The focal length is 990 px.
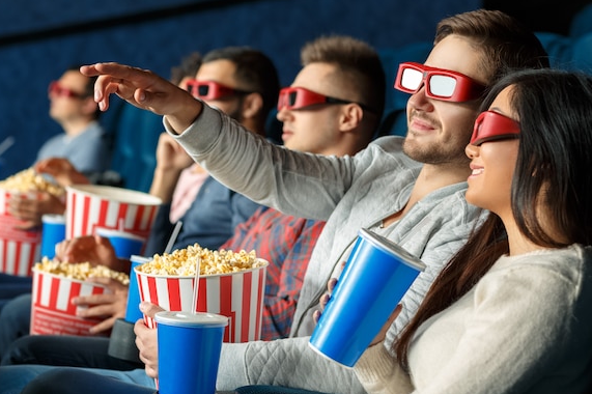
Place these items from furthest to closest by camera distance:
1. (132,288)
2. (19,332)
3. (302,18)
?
(302,18) > (19,332) > (132,288)

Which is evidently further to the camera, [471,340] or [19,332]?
[19,332]

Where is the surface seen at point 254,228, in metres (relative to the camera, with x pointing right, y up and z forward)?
(-0.09, -0.07, 2.26)

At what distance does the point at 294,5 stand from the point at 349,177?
2.59 metres

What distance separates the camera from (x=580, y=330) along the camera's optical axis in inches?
45.8

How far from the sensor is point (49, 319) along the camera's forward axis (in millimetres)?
2094

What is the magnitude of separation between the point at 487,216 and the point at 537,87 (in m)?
0.24

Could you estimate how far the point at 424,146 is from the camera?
5.40 feet

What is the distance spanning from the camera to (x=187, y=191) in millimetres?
2966

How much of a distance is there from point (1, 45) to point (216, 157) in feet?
11.2

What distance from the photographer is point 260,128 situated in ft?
9.21

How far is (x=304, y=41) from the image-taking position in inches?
172

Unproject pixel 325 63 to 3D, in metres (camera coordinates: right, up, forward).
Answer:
(0.07, 0.32, 2.34)

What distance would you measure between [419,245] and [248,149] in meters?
0.41

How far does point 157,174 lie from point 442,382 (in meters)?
1.82

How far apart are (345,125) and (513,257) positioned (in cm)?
106

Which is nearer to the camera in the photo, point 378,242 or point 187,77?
point 378,242

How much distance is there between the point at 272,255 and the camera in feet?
6.90

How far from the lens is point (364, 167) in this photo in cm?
190

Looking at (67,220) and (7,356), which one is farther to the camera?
(67,220)

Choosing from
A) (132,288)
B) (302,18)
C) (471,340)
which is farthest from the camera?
(302,18)

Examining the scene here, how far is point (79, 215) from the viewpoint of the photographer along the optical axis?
251cm

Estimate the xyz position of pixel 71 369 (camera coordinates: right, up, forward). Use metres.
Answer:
(-0.34, -0.26, 1.49)
